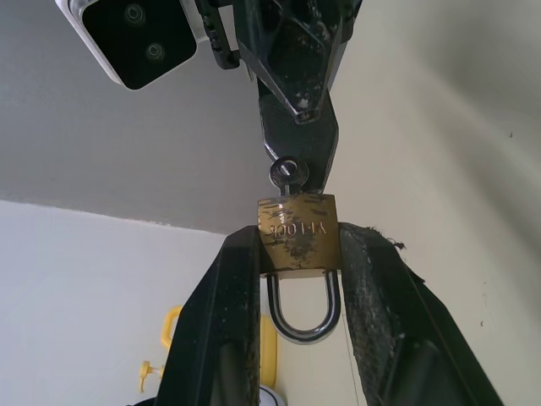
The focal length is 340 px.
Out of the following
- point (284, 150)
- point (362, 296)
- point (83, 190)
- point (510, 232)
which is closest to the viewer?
point (362, 296)

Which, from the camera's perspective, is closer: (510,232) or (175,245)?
(510,232)

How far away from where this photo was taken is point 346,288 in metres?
0.09

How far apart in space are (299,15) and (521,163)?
0.542 ft

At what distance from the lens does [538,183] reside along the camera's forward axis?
0.547ft

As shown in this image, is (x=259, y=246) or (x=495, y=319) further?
(x=495, y=319)

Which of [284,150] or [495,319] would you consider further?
[495,319]

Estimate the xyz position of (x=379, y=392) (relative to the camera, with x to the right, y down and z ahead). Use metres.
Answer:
(0.022, 0.038, 0.066)

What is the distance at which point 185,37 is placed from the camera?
149 mm

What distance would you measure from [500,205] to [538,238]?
0.096 ft

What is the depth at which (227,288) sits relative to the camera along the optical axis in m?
0.07

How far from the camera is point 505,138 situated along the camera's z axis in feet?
0.62

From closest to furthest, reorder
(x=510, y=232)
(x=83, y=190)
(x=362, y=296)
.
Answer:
(x=362, y=296) → (x=510, y=232) → (x=83, y=190)

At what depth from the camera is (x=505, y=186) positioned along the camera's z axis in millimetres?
186

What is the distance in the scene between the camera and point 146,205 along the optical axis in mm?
835

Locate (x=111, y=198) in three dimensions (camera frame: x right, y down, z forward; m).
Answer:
(-0.391, -0.015, 0.814)

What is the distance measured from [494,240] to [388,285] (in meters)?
0.16

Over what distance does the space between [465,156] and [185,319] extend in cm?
22.1

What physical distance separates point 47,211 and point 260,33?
94.2 centimetres

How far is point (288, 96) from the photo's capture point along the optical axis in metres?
0.08

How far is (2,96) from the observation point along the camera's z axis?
59.3 cm

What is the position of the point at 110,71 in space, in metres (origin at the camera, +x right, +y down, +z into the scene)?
(-0.069, -0.057, 0.141)

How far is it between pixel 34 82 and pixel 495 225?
70.1cm
